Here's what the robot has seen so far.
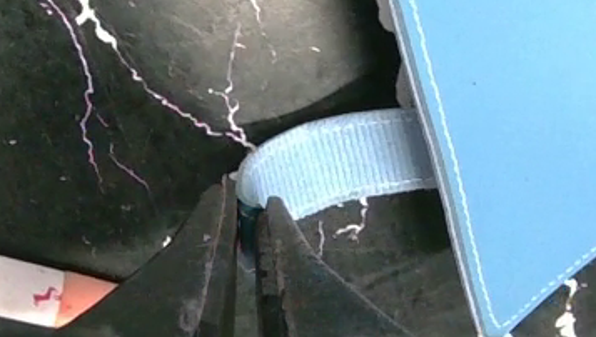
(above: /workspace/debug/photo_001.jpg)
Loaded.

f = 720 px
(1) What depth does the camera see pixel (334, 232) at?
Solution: 7.2 inches
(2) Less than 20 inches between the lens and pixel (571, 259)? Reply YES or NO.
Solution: YES
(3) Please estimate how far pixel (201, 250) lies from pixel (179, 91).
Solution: 2.0 inches
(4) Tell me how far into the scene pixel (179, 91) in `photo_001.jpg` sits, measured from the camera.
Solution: 6.0 inches
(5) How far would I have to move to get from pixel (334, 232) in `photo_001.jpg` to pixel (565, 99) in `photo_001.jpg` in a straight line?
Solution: 2.5 inches
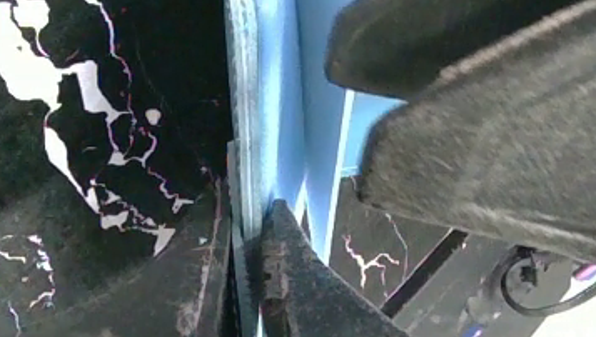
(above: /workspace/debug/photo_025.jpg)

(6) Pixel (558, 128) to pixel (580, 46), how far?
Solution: 0.4 inches
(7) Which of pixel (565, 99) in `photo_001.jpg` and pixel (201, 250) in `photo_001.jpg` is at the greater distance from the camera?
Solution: pixel (565, 99) in `photo_001.jpg`
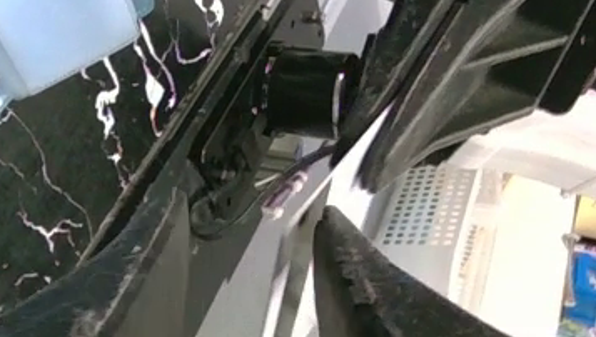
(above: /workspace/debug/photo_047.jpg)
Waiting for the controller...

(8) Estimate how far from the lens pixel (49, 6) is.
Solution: 10.4 inches
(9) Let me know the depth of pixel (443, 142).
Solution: 7.5 inches
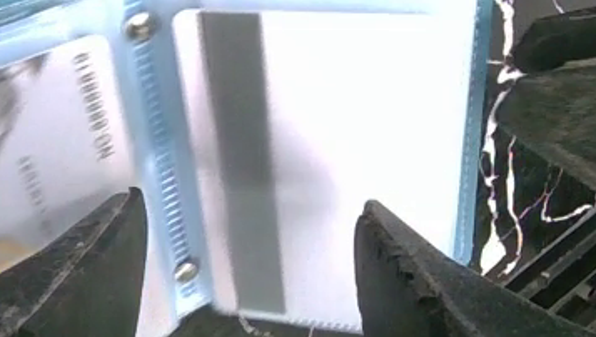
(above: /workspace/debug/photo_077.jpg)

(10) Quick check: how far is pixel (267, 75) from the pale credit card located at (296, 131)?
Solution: 0.6 inches
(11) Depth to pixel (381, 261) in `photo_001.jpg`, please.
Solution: 7.6 inches
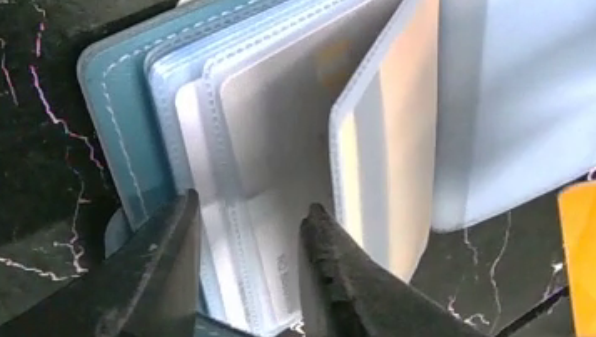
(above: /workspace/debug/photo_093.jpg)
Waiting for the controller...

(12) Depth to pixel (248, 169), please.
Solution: 5.9 inches
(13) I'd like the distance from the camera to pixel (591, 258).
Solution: 5.7 inches
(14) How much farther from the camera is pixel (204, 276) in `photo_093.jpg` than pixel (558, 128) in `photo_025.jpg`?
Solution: 3.1 inches
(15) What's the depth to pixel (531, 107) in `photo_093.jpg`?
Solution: 7.6 inches
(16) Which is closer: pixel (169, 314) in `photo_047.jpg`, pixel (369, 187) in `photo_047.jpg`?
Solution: pixel (169, 314) in `photo_047.jpg`
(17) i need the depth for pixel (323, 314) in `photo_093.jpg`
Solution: 3.8 inches
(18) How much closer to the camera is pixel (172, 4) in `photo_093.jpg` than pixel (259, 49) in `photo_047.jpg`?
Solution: 14.2 inches
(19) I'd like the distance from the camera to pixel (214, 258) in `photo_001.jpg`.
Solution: 4.2 inches
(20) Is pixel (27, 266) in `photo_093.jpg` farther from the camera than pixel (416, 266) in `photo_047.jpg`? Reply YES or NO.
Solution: NO
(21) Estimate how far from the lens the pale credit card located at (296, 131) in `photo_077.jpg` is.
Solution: 6.4 inches
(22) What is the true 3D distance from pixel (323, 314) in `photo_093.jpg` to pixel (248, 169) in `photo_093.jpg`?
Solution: 2.3 inches
